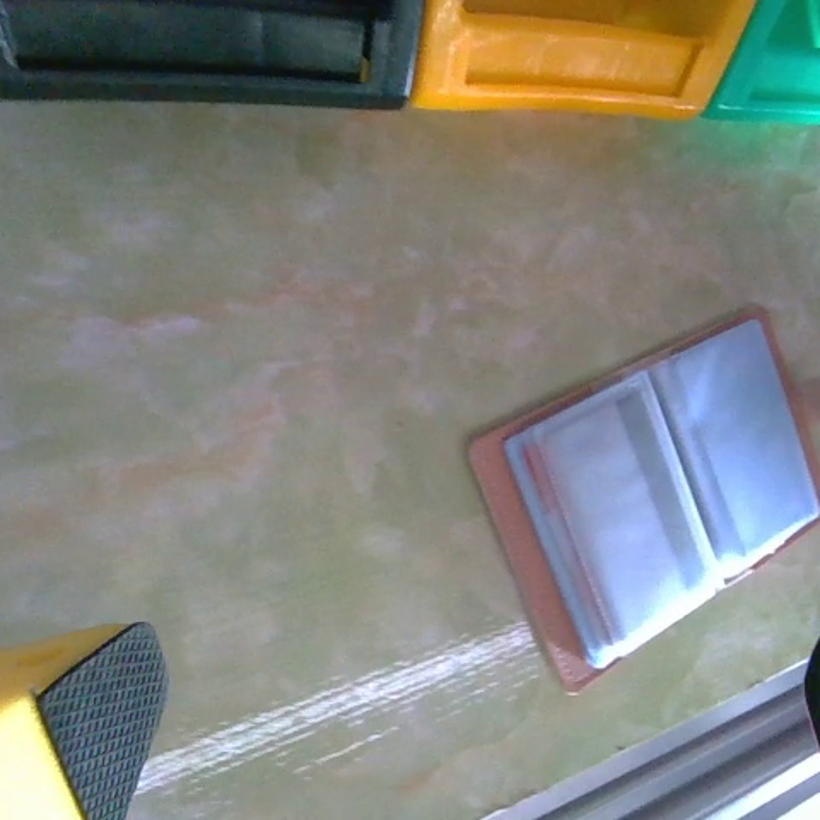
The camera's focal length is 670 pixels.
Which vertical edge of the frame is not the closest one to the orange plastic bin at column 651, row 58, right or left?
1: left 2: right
1

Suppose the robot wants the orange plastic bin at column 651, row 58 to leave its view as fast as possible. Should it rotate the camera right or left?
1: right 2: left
2

